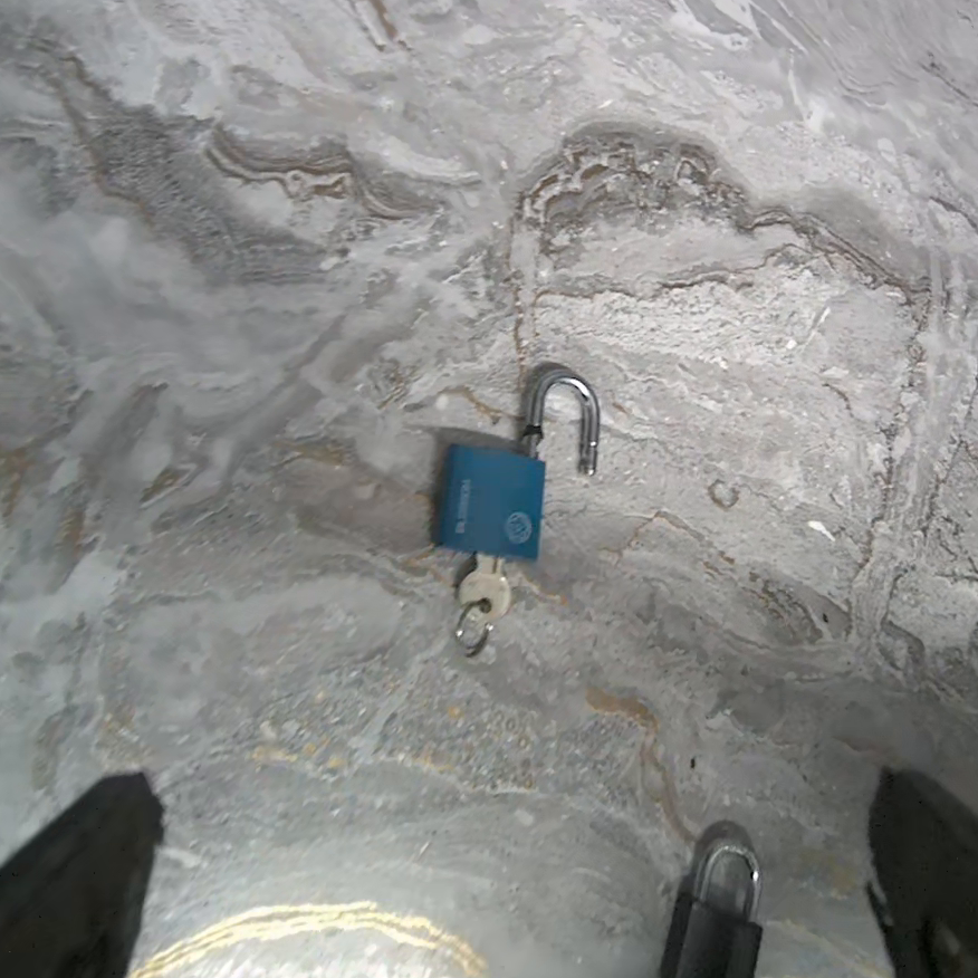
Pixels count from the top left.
the blue square-bodied padlock at <495, 482>_width (cm)	3.7
d(the blue square-bodied padlock at <495, 482>, the black padlock at <710, 952>) (cm)	16.9
camera depth of the black padlock at <710, 952> (cm)	25.8
the blue square-bodied padlock at <495, 482> camera distance (cm)	26.6
